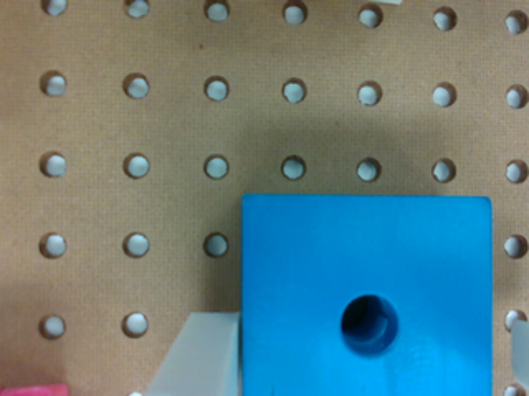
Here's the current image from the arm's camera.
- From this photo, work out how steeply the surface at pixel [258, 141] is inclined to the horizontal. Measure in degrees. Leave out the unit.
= 0
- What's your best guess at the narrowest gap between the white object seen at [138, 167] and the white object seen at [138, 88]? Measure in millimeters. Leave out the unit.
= 19
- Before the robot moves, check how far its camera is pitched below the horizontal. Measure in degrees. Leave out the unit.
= 85
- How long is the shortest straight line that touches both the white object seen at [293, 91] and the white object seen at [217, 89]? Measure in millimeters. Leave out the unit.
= 19
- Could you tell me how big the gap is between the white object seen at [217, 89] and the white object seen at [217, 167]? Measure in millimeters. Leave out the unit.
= 19
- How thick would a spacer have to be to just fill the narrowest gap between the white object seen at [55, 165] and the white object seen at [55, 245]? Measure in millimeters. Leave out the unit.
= 19
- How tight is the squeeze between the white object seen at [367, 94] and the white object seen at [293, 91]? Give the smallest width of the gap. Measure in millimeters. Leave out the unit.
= 19
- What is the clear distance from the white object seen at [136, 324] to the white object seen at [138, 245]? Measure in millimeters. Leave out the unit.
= 18
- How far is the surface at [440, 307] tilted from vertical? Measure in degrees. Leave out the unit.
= 82
